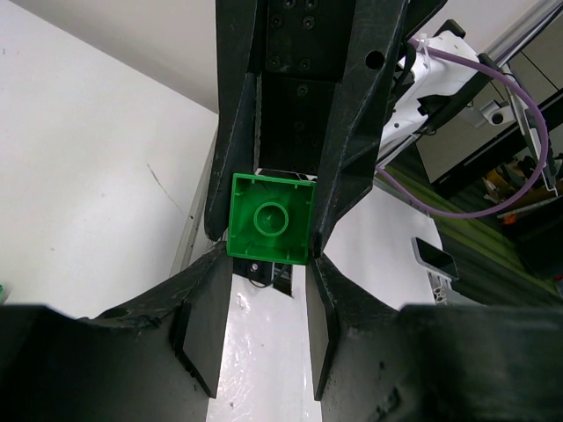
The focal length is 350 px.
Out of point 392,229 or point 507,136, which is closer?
point 392,229

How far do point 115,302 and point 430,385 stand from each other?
1.406ft

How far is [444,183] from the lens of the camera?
3420mm

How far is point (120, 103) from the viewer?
1.891 ft

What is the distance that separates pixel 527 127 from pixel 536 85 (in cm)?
286.3

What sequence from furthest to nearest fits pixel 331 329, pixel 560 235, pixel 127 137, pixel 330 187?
1. pixel 560 235
2. pixel 127 137
3. pixel 330 187
4. pixel 331 329

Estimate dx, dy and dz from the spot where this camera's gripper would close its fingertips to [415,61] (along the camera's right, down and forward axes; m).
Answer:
(0.139, -0.168, 0.190)

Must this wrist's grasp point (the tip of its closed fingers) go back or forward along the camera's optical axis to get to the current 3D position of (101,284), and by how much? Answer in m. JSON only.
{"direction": "forward", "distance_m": 0.251}

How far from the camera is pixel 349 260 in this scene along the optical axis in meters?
0.673

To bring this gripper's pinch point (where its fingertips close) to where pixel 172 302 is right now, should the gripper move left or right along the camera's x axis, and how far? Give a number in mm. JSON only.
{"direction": "left", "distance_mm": 20}

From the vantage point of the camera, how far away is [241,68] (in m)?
0.140

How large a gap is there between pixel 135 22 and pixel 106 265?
0.467 metres

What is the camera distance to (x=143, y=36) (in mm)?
645

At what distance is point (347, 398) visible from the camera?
0.213 ft

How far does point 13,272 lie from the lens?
359 mm

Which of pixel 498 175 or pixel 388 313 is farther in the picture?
pixel 498 175

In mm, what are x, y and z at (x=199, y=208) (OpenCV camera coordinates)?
(-130, -9, 547)

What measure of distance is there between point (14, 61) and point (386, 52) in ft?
1.962

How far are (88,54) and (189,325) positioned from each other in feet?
2.235

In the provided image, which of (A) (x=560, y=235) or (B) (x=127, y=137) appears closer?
(B) (x=127, y=137)

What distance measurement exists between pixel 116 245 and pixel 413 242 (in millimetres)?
672

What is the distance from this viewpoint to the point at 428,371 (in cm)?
3.2

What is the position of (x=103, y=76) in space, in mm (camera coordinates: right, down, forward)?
(-307, -238, 590)

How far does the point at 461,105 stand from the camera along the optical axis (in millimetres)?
467

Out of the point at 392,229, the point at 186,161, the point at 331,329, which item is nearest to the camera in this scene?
the point at 331,329

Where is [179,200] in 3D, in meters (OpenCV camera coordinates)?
(-0.157, -0.022, 0.533)

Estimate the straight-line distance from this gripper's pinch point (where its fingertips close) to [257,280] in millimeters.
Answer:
379
